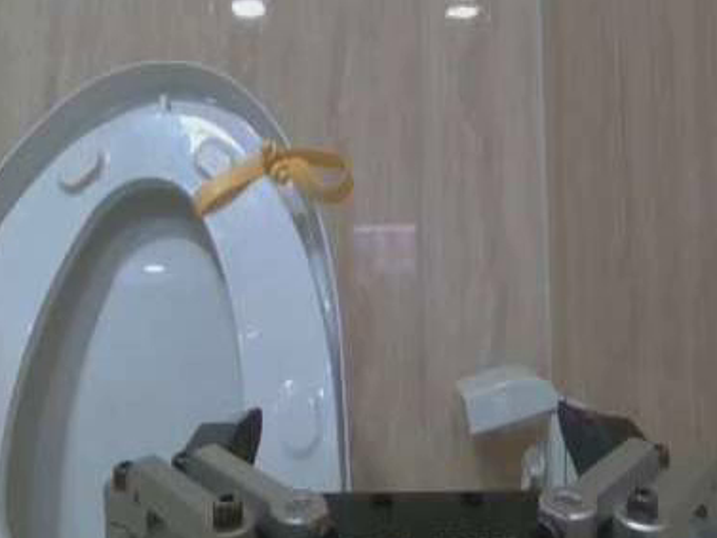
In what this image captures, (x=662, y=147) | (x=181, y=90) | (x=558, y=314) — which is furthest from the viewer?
(x=558, y=314)

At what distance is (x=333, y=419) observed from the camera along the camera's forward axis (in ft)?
1.726

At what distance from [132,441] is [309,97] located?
481 millimetres

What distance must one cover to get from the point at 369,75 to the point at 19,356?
1.837 ft

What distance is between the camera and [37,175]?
65.3cm

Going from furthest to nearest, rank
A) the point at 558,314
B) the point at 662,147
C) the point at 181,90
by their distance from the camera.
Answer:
the point at 558,314 > the point at 181,90 > the point at 662,147

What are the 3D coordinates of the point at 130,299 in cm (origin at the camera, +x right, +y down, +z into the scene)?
(-22.6, 2.2, 62.3)

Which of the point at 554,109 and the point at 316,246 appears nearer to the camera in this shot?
the point at 316,246

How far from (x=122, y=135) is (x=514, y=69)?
581 mm

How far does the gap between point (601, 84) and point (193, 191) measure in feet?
1.554

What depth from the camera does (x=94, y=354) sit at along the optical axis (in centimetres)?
61.2

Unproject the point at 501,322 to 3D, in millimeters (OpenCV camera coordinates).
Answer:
(215, 59, 917)

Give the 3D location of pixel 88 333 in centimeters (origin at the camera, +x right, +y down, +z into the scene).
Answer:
(-26.5, 4.7, 61.7)

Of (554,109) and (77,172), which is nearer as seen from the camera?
(77,172)

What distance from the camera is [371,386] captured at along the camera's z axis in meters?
0.908

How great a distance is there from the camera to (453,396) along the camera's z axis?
911 mm

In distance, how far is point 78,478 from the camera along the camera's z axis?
0.583m

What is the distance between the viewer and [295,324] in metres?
0.555

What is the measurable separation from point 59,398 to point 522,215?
0.643 m

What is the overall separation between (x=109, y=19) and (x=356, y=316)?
1.630ft

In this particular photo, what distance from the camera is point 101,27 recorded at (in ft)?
3.023

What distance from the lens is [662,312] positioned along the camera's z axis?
578 millimetres

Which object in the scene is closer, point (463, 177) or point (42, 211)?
point (42, 211)
